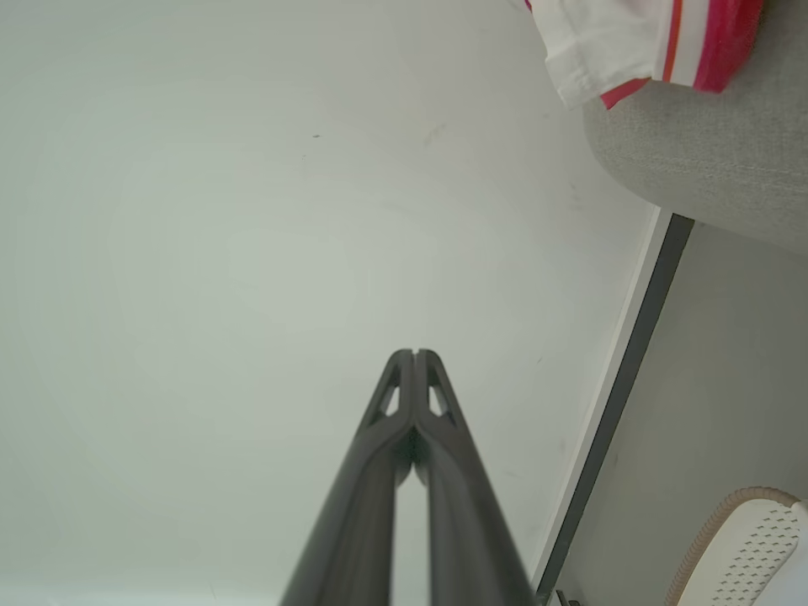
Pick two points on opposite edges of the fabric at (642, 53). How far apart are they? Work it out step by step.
True size ≈ 8.7 cm
Opposite edges: (548, 53), (748, 53)
Size in the image = 748 - 548 = 200 px
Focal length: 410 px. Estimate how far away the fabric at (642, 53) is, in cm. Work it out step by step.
Depth = focal length × true size / size in the image = 410 × 8.7 / 200 = 17.8 cm
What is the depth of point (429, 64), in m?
0.534
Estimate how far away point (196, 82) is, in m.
0.524
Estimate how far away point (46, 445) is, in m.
0.755
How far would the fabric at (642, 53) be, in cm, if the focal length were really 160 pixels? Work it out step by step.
Depth = focal length × true size / size in the image = 160 × 8.7 / 200 = 7.0 cm
